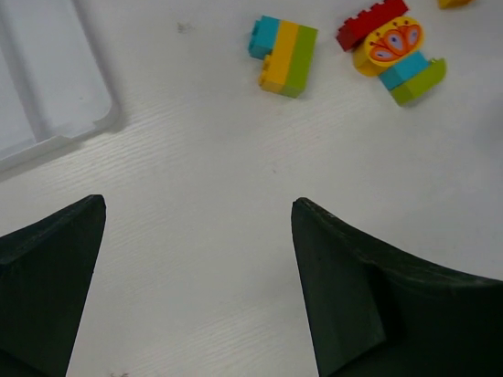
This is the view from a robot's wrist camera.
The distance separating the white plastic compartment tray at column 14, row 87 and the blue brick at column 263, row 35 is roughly 26 cm.
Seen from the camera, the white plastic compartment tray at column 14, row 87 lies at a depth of 36 cm.
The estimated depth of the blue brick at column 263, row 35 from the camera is 34 cm.
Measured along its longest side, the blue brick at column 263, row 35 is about 4 cm.
